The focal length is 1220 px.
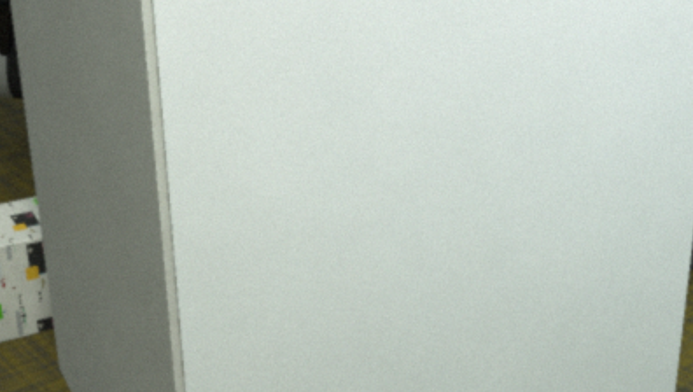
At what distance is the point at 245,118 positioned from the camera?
516 millimetres

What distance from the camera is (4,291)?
2.842 feet

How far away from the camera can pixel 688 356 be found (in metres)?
0.851

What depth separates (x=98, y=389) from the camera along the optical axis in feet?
2.388

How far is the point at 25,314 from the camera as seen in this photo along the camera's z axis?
880 millimetres

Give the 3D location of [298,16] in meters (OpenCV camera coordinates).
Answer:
(-0.020, -0.075, 0.509)

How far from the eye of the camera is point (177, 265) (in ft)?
1.731

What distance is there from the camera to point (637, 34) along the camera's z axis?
0.594m

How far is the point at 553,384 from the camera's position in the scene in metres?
0.660

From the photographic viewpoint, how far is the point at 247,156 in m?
0.523

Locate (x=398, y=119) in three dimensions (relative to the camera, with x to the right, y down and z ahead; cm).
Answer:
(2.3, -3.4, 55.1)
